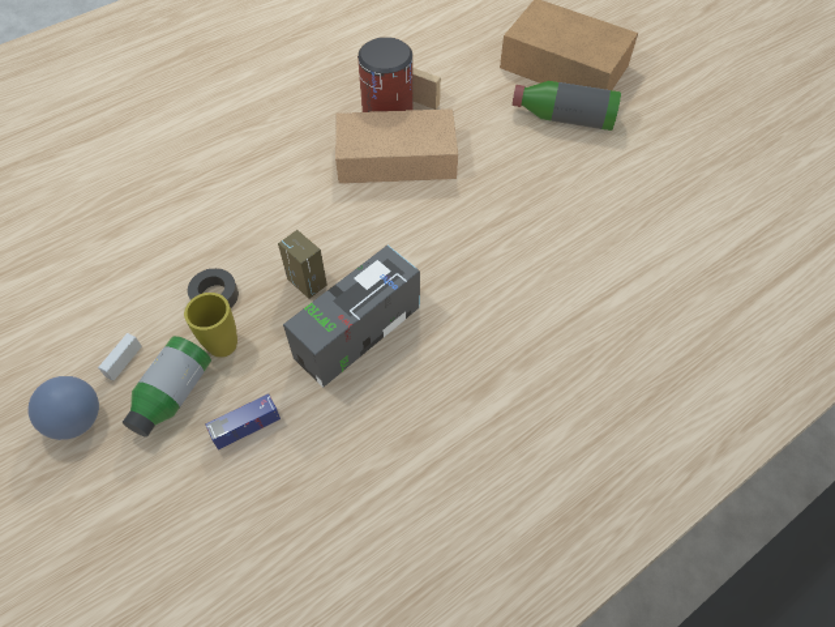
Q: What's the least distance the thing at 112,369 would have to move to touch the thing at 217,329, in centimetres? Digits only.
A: 7.2
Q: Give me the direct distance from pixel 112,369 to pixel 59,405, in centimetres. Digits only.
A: 8.3
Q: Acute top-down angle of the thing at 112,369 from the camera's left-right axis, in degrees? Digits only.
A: 64
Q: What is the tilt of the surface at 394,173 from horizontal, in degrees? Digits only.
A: 90
